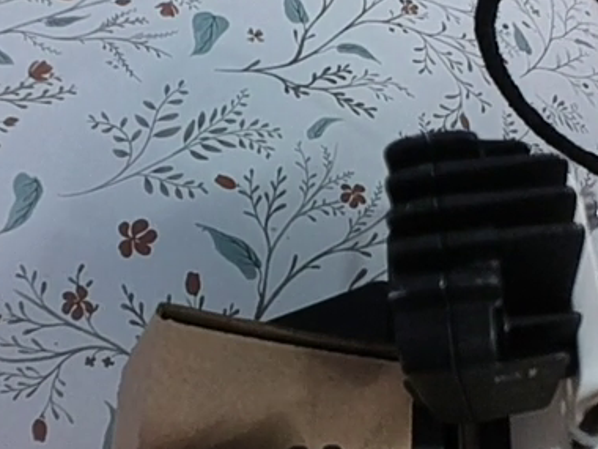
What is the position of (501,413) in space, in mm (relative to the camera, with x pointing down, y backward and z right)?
(29, -76, 31)

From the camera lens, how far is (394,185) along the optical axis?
0.215 feet

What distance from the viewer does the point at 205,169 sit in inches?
9.20

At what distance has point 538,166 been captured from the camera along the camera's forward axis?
0.061m

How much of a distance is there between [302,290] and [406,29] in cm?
19.6

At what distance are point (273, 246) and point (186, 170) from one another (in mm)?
50

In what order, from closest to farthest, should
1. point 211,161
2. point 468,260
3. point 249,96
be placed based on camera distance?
point 468,260 < point 211,161 < point 249,96

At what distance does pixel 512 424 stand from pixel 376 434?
0.128 ft

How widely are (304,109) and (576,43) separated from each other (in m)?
0.303

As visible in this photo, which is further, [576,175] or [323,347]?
[576,175]

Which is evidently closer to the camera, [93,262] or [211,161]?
[93,262]

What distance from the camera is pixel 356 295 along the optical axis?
139mm

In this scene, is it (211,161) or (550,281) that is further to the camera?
(211,161)

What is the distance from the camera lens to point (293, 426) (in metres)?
0.102

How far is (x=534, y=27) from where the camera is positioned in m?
0.394

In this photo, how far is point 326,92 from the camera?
278mm

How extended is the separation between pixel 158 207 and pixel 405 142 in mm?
167

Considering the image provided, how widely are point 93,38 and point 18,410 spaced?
0.173 metres

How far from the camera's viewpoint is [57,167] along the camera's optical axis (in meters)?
0.208

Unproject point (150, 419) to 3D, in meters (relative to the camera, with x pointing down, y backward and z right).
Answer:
(0.036, -0.092, -0.027)

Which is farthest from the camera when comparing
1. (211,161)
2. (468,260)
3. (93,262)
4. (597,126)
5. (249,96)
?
(597,126)

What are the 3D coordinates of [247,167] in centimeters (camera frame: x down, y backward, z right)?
(-2.6, -24.2, -2.3)

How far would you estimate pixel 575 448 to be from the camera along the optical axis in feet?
0.265
